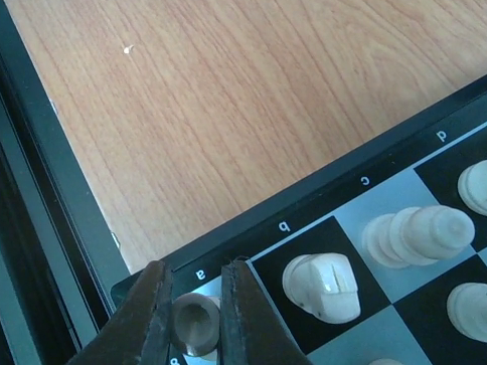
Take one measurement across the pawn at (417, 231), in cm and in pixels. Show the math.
Actual span: about 1.5 cm
Edge pixels: (415, 207), (421, 265)
Apparent span = sqrt((421 - 415)^2 + (265 - 207)^2) = 58 px
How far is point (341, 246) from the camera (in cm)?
12.7
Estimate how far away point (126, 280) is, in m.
0.131
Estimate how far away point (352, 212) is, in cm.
13.0
